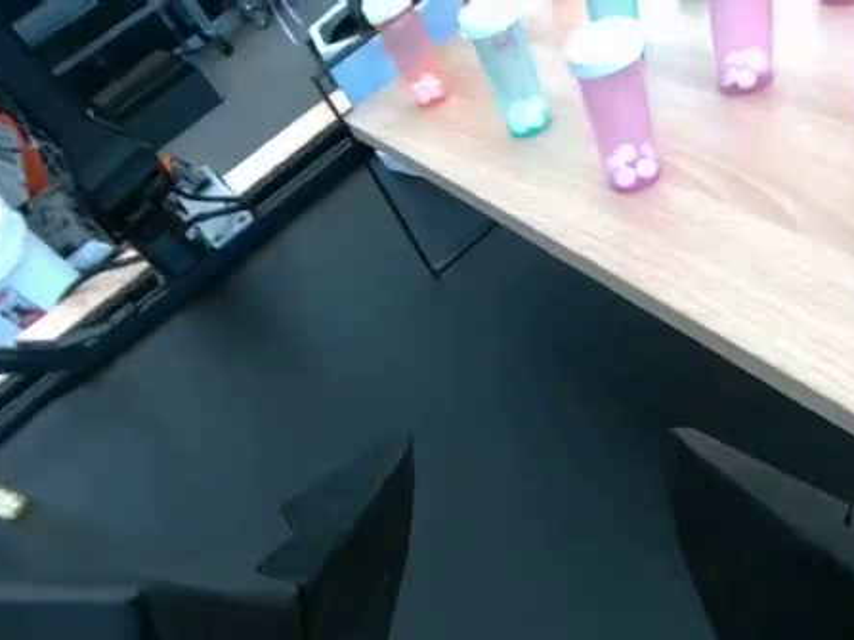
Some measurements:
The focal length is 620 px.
Getting the white cap at pixel column 604, row 46 to the pink medicine bottle at pixel column 413, row 46 means moving it which way on screen, right or left? Answer in JSON. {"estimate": "left"}
Imagine sliding the pink medicine bottle at pixel column 413, row 46 to where the pale blue bottle at pixel column 499, row 50 is: how far left/right, up/down and forward/back does it go, by the camera's axes? (in millimeters) Use signs: + is right and down and forward. Answer in JSON. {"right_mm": 45, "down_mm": 35, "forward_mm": -68}
Tell me: is the white cap at pixel column 604, row 46 closer to or farther from the camera than the pink medicine bottle at pixel column 413, row 46? Answer in JSON. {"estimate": "closer"}
